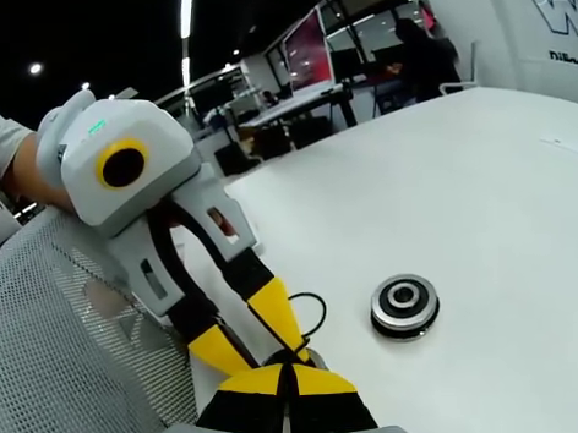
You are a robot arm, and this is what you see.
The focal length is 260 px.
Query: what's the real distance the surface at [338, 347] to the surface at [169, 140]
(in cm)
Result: 15.4
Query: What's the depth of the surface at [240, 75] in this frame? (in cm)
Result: 431.9
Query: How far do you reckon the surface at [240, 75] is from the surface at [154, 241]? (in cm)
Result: 504.4
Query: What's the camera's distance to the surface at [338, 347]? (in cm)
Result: 14.5
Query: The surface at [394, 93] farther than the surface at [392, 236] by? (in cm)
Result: 147.5
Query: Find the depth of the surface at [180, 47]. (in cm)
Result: 300.0
